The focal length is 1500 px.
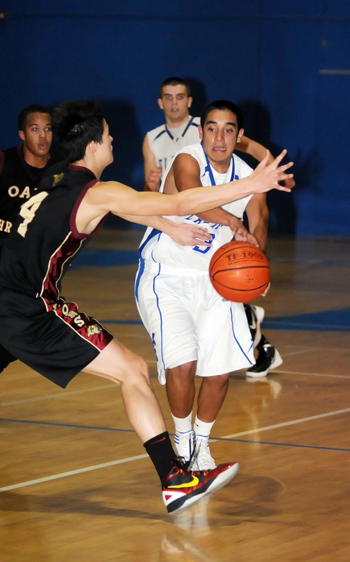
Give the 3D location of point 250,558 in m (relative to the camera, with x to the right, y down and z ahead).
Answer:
(0.27, 0.98, 5.29)

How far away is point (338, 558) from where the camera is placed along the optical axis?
5.29 metres

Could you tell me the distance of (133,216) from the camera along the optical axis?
6.50 meters

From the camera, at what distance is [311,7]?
23480 millimetres

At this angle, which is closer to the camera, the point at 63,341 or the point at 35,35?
the point at 63,341

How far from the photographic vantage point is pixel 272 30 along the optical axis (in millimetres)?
23910

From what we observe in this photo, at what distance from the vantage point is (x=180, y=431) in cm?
701

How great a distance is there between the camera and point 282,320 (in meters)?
13.7

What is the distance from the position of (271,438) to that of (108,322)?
548 cm

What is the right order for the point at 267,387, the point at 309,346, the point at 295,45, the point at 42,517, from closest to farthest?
the point at 42,517 < the point at 267,387 < the point at 309,346 < the point at 295,45

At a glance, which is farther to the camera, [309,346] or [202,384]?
[309,346]

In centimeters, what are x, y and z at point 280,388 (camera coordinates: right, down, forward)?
(69, 71, 985)

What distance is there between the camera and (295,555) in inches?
211

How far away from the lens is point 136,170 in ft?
84.6

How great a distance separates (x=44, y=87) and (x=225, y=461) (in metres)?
19.7

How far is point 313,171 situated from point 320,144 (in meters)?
0.46

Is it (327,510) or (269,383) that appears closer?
(327,510)

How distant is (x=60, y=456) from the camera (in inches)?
291

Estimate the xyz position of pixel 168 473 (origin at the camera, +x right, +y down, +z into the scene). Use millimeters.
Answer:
(-25, 780, 6081)

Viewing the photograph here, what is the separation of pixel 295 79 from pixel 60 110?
18.3 m

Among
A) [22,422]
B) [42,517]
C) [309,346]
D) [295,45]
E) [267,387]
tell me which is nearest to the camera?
[42,517]

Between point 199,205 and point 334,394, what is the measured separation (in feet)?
12.6

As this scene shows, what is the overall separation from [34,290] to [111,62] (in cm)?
1974
